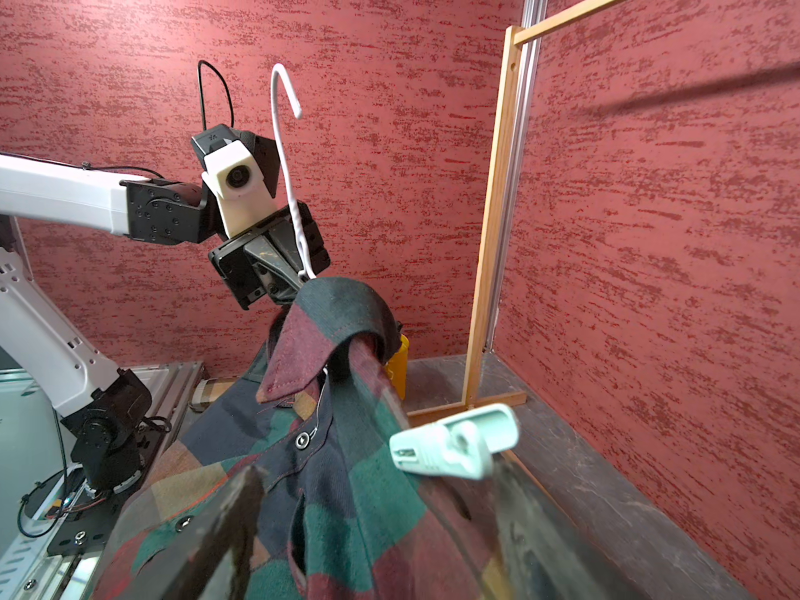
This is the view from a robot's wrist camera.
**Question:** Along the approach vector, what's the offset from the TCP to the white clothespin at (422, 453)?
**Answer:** 0.02 metres

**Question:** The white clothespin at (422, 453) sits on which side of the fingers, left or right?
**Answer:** right

